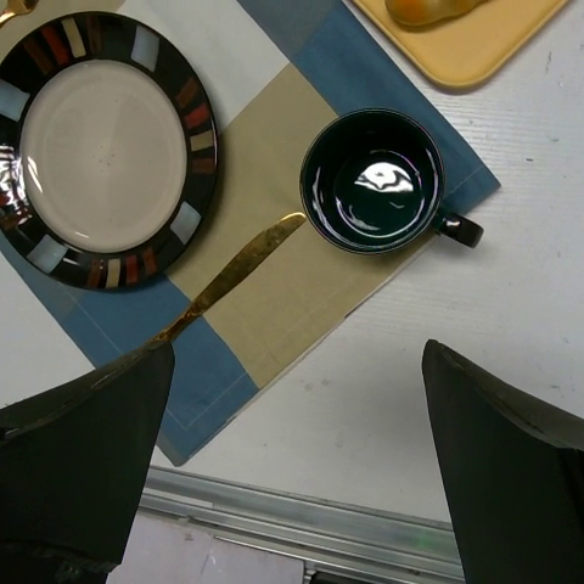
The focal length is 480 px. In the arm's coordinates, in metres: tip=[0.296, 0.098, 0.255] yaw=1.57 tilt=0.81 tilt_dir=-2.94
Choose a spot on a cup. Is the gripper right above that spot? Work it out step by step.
Cup: at (371, 175)
Spot straight below the gripper: (371, 292)
Error right in the image ≈ 0.000 m
Error up in the image ≈ 0.090 m
Image right, in the arm's axes = (cos(yaw), sin(yaw)) = (cos(1.57), sin(1.57)) = (0.001, 1.000)
Image up, in the arm's axes = (-sin(yaw), cos(yaw)) = (-1.000, 0.001)
Move = error right × image right + error up × image up = 0.000 × (0.001, 1.000) + 0.090 × (-1.000, 0.001) = (-0.090, 0.000) m
New position = tip + move = (0.296, 0.098) + (-0.090, 0.000) = (0.206, 0.098) m
Length of the move = √((-0.090)² + 0.000²) = 0.090 m
Lined up (within 0.02 m)? 0.090 ≥ 0.02, so no
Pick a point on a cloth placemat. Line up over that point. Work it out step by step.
Cloth placemat: at (282, 67)
Spot straight below the gripper: (371, 292)
Error right in the image ≈ -0.070 m
Error up in the image ≈ 0.177 m
Image right, in the arm's axes = (cos(yaw), sin(yaw)) = (cos(1.57), sin(1.57)) = (0.001, 1.000)
Image up, in the arm's axes = (-sin(yaw), cos(yaw)) = (-1.000, 0.001)
Move = error right × image right + error up × image up = -0.070 × (0.001, 1.000) + 0.177 × (-1.000, 0.001) = (-0.177, -0.070) m
New position = tip + move = (0.296, 0.098) + (-0.177, -0.070) = (0.119, 0.028) m
Length of the move = √((-0.177)² + (-0.070)²) = 0.190 m
Already lined up (within 0.02 m)? 0.190 ≥ 0.02, so no
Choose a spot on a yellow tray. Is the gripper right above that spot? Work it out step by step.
Yellow tray: at (460, 51)
Spot straight below the gripper: (371, 292)
Error right in the image ≈ 0.064 m
Error up in the image ≈ 0.179 m
Image right, in the arm's axes = (cos(yaw), sin(yaw)) = (cos(1.57), sin(1.57)) = (0.001, 1.000)
Image up, in the arm's axes = (-sin(yaw), cos(yaw)) = (-1.000, 0.001)
Move = error right × image right + error up × image up = 0.064 × (0.001, 1.000) + 0.179 × (-1.000, 0.001) = (-0.179, 0.064) m
New position = tip + move = (0.296, 0.098) + (-0.179, 0.064) = (0.117, 0.162) m
Length of the move = √((-0.179)² + 0.064²) = 0.190 m
Lined up (within 0.02 m)? 0.190 ≥ 0.02, so no
